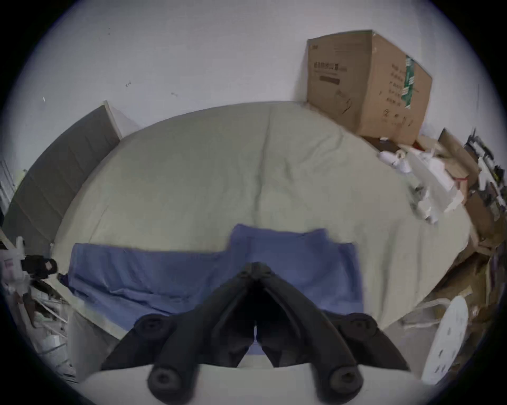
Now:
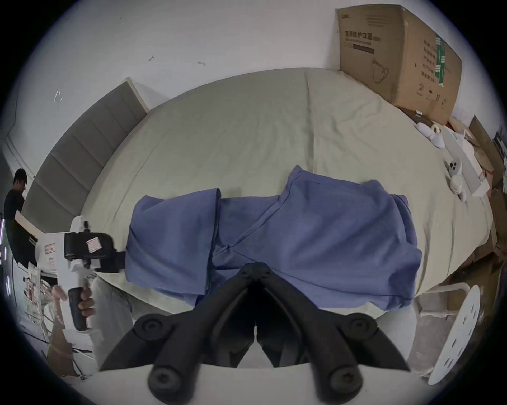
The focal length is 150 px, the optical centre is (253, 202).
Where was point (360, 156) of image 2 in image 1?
[310, 203]
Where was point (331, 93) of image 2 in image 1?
[291, 132]
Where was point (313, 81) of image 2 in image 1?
[276, 120]
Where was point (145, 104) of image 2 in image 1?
[119, 131]
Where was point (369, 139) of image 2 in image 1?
[322, 182]
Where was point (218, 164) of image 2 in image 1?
[171, 214]
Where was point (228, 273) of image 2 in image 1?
hidden
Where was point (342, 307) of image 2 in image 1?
hidden
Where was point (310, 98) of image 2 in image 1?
[269, 139]
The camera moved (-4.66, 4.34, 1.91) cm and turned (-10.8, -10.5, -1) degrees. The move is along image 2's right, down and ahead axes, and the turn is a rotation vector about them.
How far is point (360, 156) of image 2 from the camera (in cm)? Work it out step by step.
Same point in image 1: (310, 203)
Lens distortion: too large to triangulate
Estimated depth ≈ 23.4 cm
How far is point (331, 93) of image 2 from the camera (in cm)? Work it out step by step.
Same point in image 1: (291, 132)
Lens distortion: too large to triangulate
Estimated depth ≈ 39.3 cm
